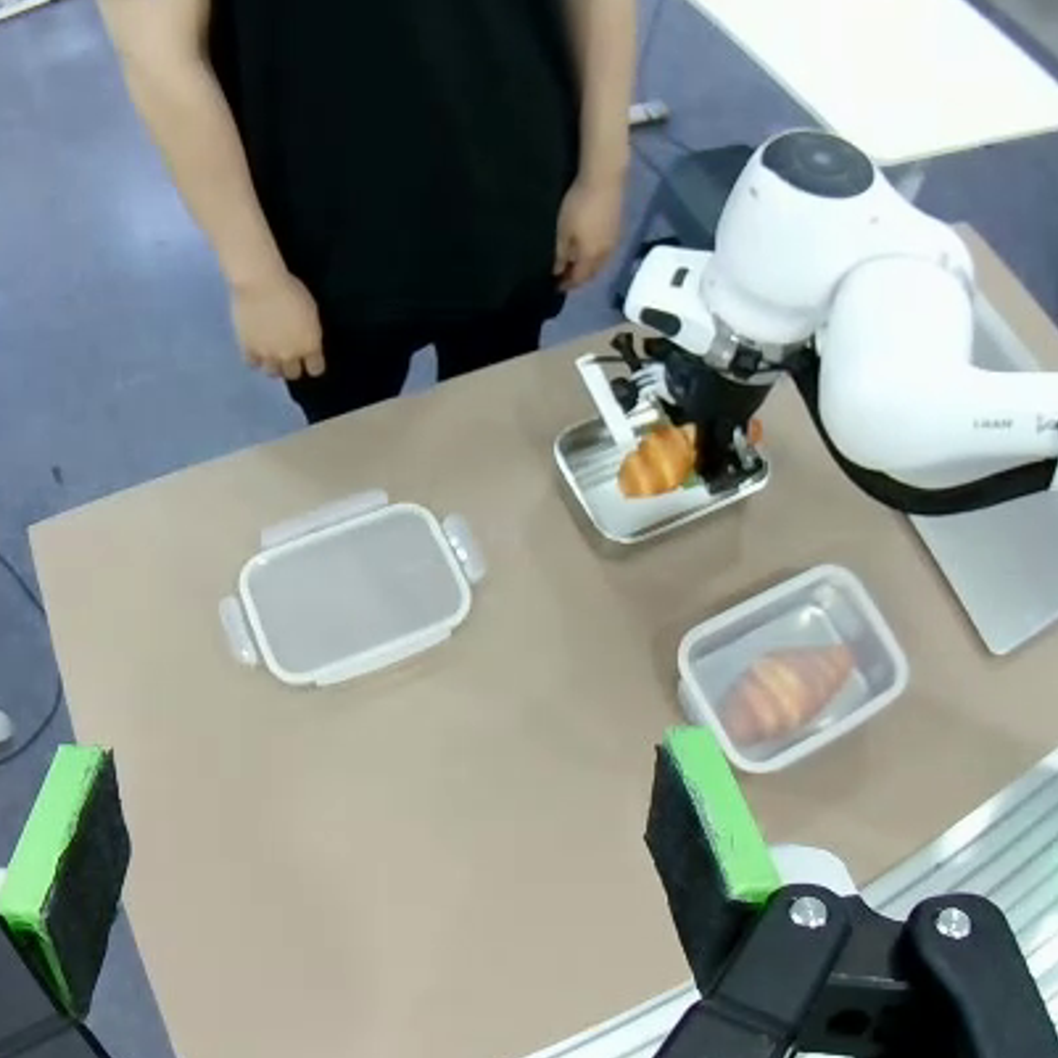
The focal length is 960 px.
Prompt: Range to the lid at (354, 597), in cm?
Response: 83.2 cm

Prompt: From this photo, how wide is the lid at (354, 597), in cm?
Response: 21.6 cm

